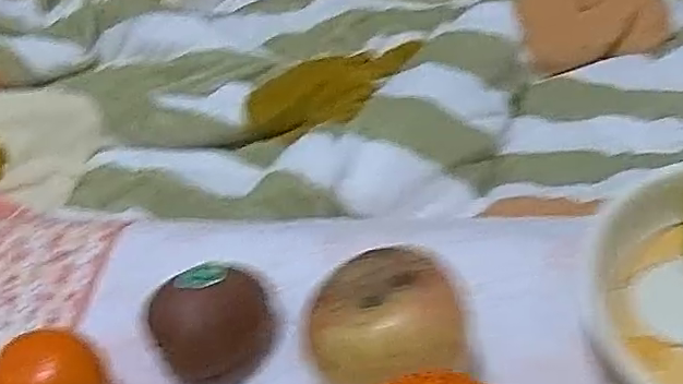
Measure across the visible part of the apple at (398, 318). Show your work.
Real size ≈ 6.8 cm
Edges: (304, 350), (461, 298)
Size in pixels = √((461 − 304)² + (350 − 298)²) = 165 px
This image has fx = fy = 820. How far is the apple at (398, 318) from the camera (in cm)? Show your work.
Depth = focal length × real size / size in pixels = 820 × 6.8 / 165 = 33.8 cm
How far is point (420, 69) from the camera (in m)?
0.833
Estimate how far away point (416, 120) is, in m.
0.765
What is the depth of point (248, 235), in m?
0.448
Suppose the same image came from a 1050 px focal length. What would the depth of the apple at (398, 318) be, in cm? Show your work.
Depth = focal length × real size / size in pixels = 1050 × 6.8 / 165 = 43.3 cm
